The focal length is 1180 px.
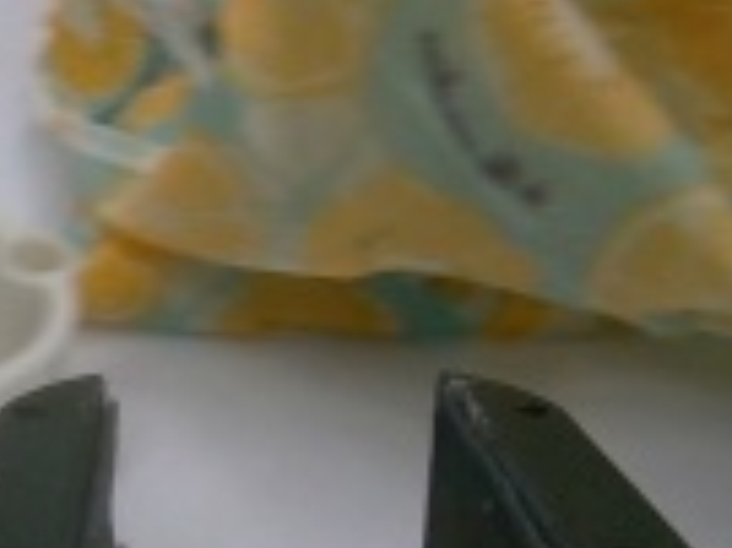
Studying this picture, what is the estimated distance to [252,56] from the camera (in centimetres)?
22.8

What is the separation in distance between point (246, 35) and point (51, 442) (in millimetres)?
151

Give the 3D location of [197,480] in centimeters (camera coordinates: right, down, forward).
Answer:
(-3.6, 4.3, 24.4)

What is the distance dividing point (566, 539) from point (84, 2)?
10.48 inches

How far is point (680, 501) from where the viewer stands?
27.5 centimetres

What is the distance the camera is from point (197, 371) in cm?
27.0

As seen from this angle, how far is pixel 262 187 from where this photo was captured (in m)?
0.23

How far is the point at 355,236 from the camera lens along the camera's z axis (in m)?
0.23

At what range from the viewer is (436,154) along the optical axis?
0.729 feet

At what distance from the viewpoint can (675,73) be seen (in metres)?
0.26

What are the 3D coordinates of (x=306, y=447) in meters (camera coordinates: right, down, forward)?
(-0.014, 0.038, 0.260)

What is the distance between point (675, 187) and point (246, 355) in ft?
0.35

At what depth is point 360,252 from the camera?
0.775 feet

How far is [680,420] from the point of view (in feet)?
0.98

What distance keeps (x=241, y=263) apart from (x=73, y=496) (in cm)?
16.4

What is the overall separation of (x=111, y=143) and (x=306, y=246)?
0.08 meters

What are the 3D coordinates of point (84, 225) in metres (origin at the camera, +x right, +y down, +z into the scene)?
(-0.071, -0.012, 0.291)

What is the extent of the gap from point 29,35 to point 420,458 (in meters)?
0.21
